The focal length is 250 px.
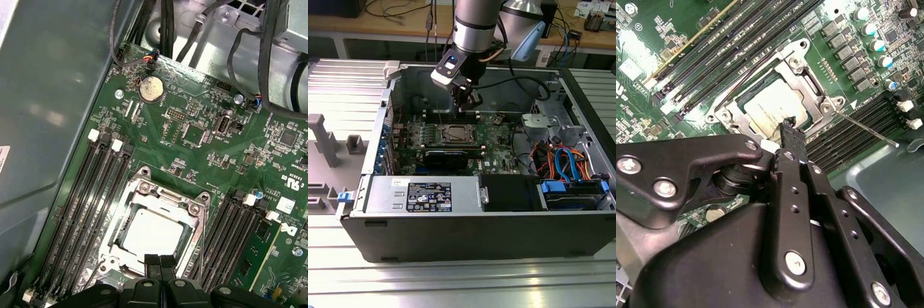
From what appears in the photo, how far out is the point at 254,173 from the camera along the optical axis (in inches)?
8.67

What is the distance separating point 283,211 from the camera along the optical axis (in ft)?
0.73

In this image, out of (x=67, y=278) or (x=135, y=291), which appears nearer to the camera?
(x=135, y=291)

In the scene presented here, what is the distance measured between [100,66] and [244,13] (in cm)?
13.2

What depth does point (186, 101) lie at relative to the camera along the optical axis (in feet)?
0.71

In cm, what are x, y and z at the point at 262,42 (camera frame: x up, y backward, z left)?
(6.5, -15.1, -6.3)

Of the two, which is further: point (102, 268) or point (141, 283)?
point (102, 268)

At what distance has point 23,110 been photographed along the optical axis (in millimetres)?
115

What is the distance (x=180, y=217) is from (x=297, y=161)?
11.0cm

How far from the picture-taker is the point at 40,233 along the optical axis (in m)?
0.22

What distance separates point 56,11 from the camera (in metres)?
0.11

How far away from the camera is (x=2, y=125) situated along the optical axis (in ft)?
0.34

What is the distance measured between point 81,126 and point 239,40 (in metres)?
0.16

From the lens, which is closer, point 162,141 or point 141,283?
point 141,283

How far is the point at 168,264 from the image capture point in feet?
0.44

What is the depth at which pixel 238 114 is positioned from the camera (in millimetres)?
218

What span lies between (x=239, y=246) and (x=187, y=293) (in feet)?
0.45

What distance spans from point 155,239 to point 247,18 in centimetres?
20.7

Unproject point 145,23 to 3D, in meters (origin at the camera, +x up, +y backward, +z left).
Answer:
(0.118, -0.229, 0.008)

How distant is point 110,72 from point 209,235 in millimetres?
163

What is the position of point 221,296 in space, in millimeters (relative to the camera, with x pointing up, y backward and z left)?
(-53, -94, -25)
